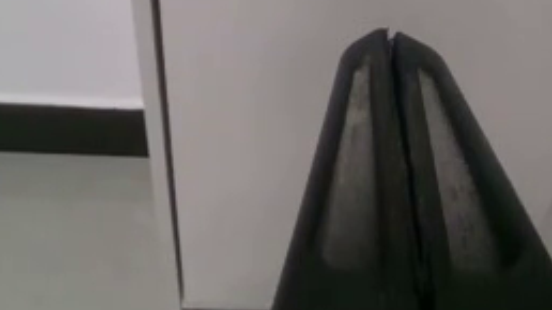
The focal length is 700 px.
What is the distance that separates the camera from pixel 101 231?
702 mm

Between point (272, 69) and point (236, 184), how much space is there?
86mm

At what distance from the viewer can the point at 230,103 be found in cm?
33.7

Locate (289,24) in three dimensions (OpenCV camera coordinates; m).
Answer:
(0.006, -0.057, 0.302)

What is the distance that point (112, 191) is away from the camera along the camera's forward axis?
0.733 m

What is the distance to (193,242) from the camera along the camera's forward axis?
42.3 cm

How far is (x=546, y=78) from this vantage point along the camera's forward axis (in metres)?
0.331

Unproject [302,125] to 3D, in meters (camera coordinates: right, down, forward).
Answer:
(0.014, -0.015, 0.350)

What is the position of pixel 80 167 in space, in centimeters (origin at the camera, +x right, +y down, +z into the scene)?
(-20.1, 1.1, 75.0)

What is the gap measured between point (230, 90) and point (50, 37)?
0.380 meters

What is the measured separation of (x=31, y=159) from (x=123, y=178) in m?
0.101

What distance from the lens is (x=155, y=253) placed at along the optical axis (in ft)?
2.270

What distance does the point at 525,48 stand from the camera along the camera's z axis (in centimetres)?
31.6

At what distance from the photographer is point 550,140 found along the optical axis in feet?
1.206

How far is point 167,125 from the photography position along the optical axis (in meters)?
0.350
